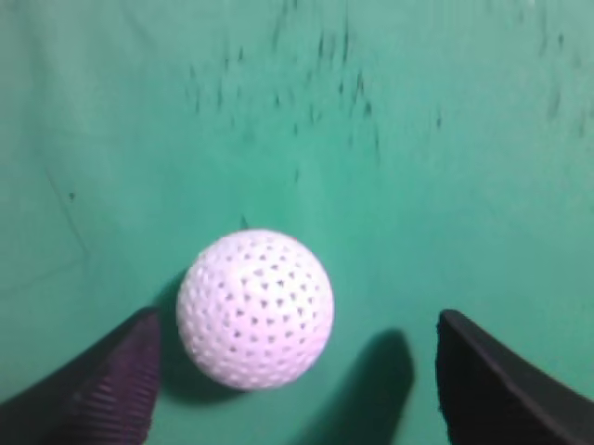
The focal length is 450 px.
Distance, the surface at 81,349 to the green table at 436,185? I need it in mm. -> About 103 millimetres.
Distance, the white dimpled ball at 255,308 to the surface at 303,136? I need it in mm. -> About 56 millimetres.
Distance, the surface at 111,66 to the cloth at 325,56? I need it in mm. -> About 64 millimetres.
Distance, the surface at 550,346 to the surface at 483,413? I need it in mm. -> About 55 millimetres.
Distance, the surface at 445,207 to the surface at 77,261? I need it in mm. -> About 112 millimetres.
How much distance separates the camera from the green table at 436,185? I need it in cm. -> About 13.8 centimetres.
